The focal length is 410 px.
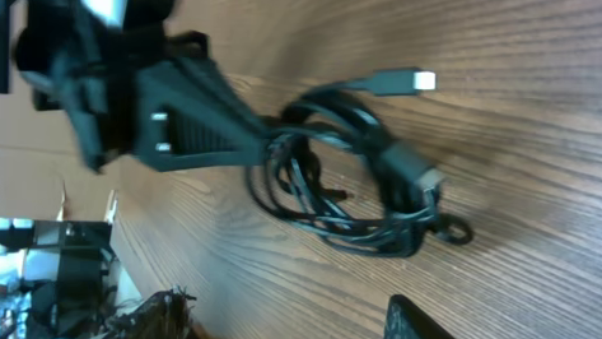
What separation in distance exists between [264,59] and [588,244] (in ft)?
1.249

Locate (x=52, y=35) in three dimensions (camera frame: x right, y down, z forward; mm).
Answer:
(-159, -86, 256)

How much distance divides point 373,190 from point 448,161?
0.072 m

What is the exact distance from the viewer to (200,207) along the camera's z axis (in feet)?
1.970

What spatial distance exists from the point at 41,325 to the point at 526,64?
3.968 meters

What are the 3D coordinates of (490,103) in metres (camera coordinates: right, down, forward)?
(0.126, -0.044, 0.276)

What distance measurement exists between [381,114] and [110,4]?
0.222 meters

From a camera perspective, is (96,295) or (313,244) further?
(96,295)

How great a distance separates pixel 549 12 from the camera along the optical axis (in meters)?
0.252

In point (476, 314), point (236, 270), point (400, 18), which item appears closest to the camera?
point (476, 314)

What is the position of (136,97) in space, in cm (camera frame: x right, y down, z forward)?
(-9.1, -4.0, 22.5)

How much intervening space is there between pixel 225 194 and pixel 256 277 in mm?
124

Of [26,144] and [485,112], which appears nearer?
[485,112]

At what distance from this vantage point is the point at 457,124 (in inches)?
11.54

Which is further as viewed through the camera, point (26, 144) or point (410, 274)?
point (26, 144)

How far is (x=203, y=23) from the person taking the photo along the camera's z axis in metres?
0.653

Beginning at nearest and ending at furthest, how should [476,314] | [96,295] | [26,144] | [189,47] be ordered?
[189,47] < [476,314] < [26,144] < [96,295]

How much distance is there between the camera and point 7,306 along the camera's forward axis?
338.2 centimetres

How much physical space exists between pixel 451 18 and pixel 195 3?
506mm

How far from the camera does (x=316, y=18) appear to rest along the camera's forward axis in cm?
42.7

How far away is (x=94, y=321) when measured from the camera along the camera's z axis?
3440mm

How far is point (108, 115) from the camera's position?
0.226 m

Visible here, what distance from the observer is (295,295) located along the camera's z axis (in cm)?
41.5
